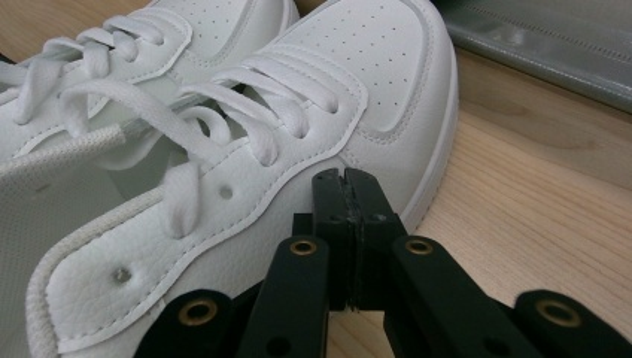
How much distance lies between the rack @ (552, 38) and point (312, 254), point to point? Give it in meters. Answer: Approximately 0.196 meters.
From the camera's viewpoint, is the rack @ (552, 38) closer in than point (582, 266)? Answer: No.
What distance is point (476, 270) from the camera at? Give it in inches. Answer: Approximately 5.7 inches.
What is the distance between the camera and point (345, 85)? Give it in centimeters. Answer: Approximately 13.4 centimeters.
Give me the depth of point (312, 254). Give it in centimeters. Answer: Approximately 6.8 centimeters.
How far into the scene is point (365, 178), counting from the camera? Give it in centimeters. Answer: Approximately 10.3 centimeters.
